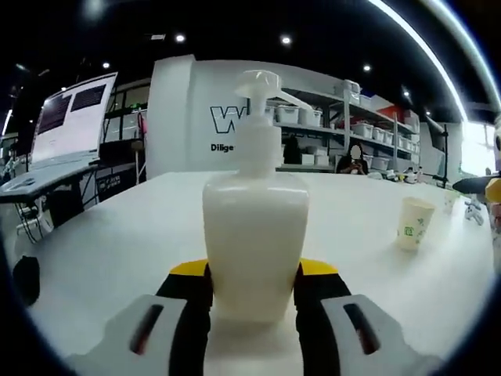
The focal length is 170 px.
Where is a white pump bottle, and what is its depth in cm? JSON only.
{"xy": [256, 205], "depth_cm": 7.7}
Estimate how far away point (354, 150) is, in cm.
218.8
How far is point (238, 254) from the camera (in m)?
0.08
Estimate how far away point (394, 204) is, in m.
0.45
